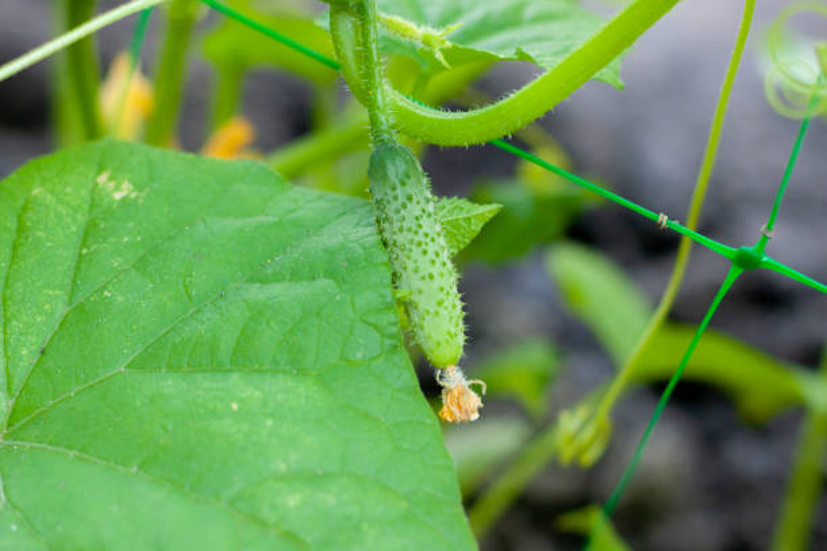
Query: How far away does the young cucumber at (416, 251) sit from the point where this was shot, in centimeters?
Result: 26.7 cm
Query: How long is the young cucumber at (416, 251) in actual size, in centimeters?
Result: 4.8 cm
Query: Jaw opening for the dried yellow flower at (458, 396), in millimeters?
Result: 12 mm
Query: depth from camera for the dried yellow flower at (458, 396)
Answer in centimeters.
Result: 27.0 cm
